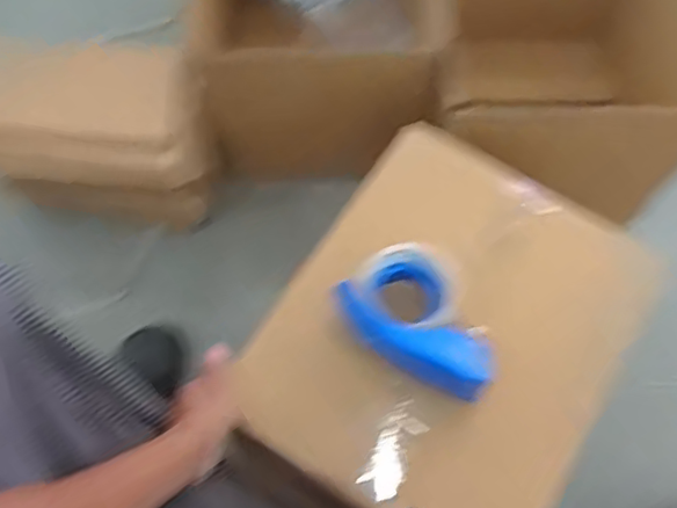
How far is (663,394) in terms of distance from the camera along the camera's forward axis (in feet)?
3.303

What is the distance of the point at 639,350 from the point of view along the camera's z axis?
1.050 m

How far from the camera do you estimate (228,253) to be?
1.031 metres

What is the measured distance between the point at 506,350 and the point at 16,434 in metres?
0.449

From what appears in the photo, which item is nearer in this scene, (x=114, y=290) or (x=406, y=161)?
(x=406, y=161)

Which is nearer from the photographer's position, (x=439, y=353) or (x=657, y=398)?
(x=439, y=353)

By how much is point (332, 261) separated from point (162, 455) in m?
0.265

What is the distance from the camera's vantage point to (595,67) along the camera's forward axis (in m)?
1.182

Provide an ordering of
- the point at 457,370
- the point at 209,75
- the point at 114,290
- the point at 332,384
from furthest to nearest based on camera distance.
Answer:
the point at 114,290 > the point at 209,75 > the point at 332,384 > the point at 457,370

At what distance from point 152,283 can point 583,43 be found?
801 mm

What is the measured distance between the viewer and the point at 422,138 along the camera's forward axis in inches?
30.79

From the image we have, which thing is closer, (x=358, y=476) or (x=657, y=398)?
(x=358, y=476)

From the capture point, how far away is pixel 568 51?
3.857 feet

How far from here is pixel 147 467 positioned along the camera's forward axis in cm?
54.4

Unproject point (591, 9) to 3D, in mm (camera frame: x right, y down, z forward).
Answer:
(404, -390, 1111)

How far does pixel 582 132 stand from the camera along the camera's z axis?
820 mm

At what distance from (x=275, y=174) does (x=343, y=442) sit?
47.6 cm

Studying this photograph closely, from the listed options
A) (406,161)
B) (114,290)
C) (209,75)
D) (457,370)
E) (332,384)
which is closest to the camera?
(457,370)

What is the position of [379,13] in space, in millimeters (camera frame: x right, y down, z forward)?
(63, -369, 1060)

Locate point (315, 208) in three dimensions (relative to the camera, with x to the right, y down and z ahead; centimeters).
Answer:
(-3.4, -6.9, 104.3)

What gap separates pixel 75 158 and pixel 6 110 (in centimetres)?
9.9

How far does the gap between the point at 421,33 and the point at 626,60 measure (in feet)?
1.176

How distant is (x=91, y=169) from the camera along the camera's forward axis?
91.8 centimetres
